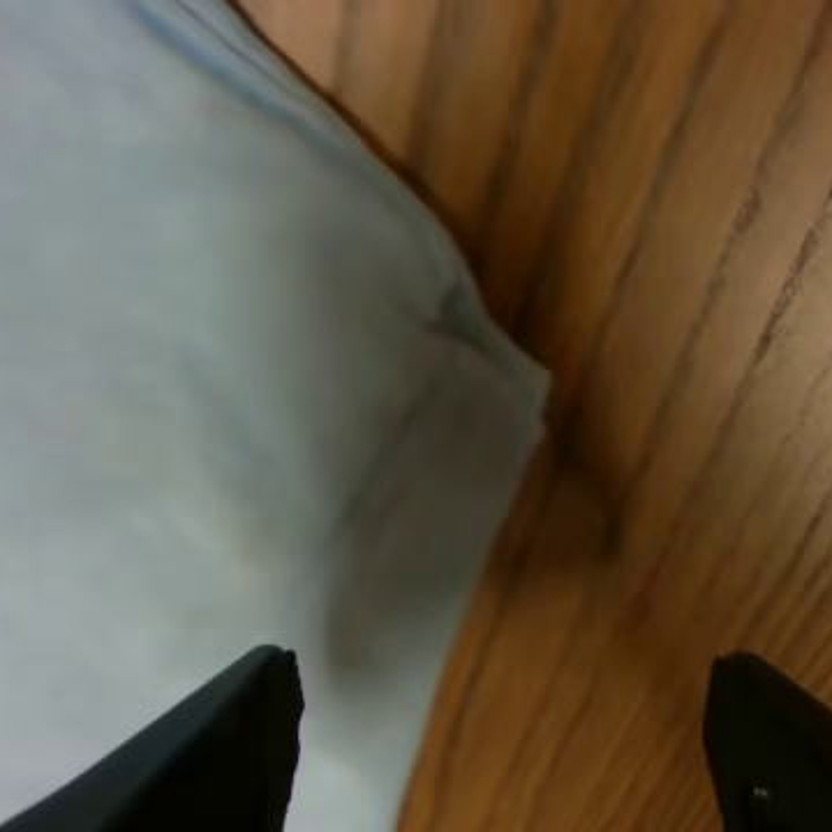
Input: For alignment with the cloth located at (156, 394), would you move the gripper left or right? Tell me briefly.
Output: Looks like left.
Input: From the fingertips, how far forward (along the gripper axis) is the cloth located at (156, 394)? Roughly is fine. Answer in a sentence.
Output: That'd be 3 cm.
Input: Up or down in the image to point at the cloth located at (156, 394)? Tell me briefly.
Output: Up.
